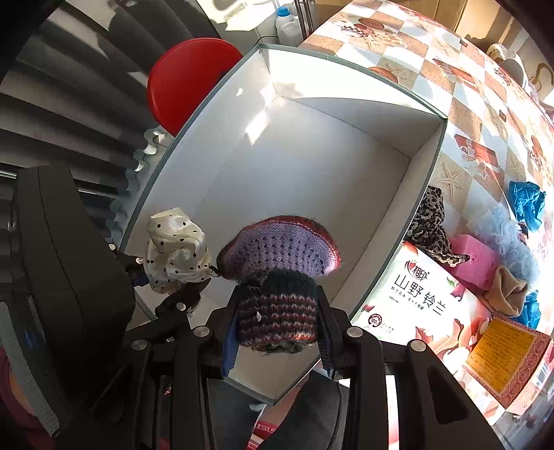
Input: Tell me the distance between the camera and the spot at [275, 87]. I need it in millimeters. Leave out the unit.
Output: 234
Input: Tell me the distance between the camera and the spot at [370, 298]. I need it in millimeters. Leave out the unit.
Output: 163
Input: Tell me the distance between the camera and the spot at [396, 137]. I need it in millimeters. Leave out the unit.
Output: 198
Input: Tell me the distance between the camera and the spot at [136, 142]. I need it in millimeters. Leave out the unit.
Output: 843
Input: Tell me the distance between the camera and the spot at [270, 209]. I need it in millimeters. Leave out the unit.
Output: 245
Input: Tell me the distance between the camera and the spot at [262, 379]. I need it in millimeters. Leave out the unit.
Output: 155
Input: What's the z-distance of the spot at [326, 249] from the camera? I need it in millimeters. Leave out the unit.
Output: 107
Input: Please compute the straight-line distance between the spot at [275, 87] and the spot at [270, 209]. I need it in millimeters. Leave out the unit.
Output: 169
